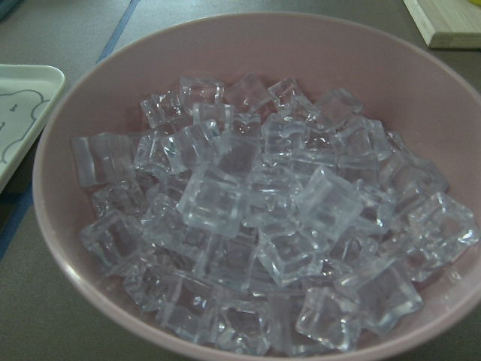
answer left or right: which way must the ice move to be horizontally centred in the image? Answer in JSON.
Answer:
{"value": "right"}
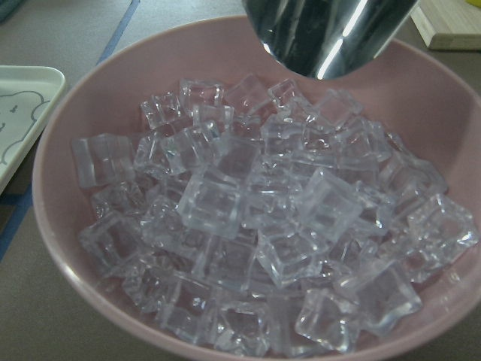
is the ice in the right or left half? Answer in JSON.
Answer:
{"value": "left"}
